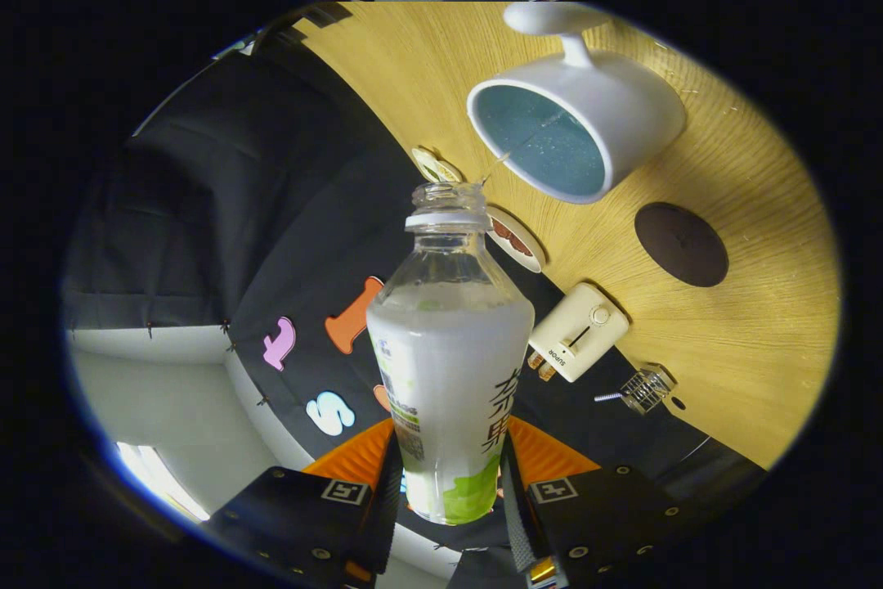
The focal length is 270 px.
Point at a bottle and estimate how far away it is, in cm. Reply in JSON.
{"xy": [448, 384], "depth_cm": 7.9}
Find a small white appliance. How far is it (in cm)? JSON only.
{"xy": [578, 330], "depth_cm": 36.8}
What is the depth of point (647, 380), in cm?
37.9
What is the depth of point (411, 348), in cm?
7.5
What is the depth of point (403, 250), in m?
0.788
